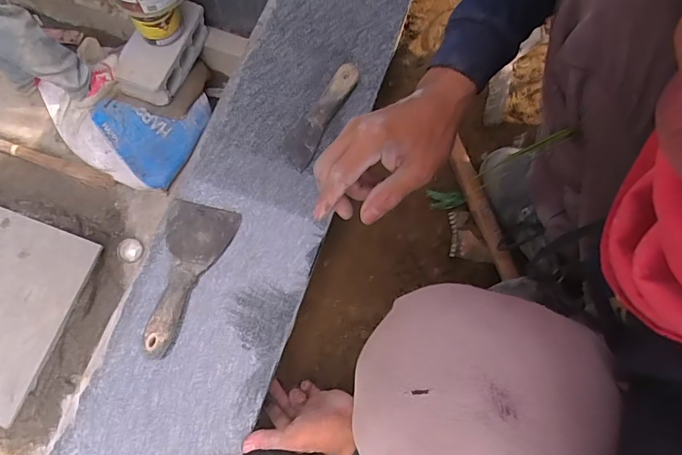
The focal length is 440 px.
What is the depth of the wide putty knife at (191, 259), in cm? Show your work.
Opposite edges: (223, 209), (150, 357)
True size parallel to the image plane ≈ 20.7 cm
Size in pixels = sqrt((223 - 150)^2 + (357 - 209)^2) = 165 px
Depth = focal length * true size / size in pixels = 440 * 20.7 / 165 = 55.2 cm
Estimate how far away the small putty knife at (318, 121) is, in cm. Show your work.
Opposite edges: (352, 62), (292, 165)
True size parallel to the image plane ≈ 16.9 cm
Size in pixels = sqrt((352 - 292)^2 + (165 - 62)^2) = 119 px
Depth = focal length * true size / size in pixels = 440 * 16.9 / 119 = 62.5 cm
